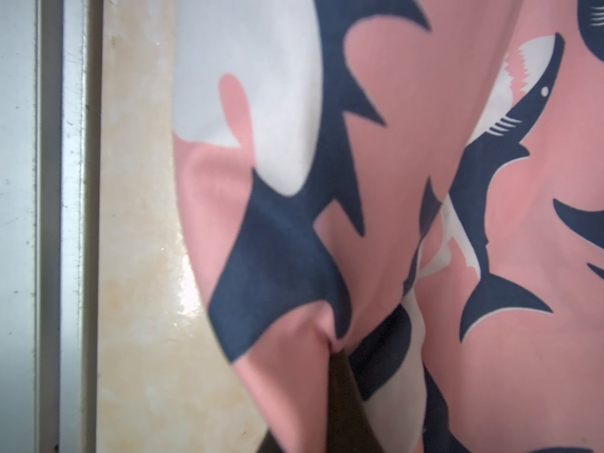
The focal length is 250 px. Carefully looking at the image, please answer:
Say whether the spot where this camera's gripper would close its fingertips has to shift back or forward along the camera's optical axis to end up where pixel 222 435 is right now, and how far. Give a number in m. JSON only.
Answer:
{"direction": "forward", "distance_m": 0.036}

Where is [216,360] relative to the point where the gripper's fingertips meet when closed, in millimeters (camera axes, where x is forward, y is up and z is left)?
(34, -12, 48)

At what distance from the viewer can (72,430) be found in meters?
0.13

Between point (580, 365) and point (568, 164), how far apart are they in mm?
91

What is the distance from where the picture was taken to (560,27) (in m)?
0.12

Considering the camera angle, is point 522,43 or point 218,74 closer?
point 218,74

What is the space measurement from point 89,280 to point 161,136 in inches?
2.80

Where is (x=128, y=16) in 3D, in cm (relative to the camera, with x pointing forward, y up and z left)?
(11.6, 8.8, 7.7)

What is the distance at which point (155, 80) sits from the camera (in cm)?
11.9

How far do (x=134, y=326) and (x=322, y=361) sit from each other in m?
0.11

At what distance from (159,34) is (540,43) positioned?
0.602 feet

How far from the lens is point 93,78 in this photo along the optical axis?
117 mm

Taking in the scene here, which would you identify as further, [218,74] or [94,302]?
[94,302]

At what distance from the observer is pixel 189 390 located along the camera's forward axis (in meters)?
0.13

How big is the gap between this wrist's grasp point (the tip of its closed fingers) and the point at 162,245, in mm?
87

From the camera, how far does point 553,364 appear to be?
0.11 m

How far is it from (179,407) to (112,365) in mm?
37

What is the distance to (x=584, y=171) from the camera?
12.1 centimetres

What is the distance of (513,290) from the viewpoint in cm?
12.1

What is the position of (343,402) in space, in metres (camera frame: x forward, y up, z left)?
(0.065, -0.042, -0.011)

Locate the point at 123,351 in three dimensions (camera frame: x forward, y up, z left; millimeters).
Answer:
(126, -56, 85)

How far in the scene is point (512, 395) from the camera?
0.370ft

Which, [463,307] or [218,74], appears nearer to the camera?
[218,74]

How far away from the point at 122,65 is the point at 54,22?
0.03 m

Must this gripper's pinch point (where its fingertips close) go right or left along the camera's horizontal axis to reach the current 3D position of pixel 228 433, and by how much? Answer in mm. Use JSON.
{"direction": "left", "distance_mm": 43}
